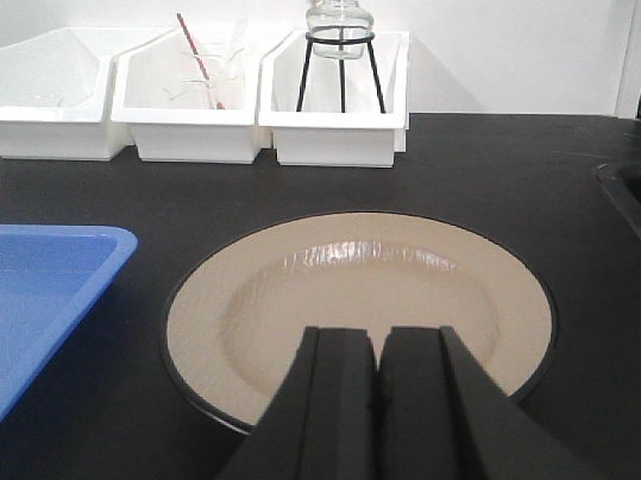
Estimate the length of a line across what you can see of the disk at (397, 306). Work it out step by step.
Actual size ≈ 21.6 cm
Endpoints: (165, 334), (542, 289)
Size in pixels = √((542 − 165)² + (334 − 289)²) = 380 px
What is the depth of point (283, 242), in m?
0.415
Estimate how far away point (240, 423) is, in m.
0.271
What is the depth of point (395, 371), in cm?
10.0
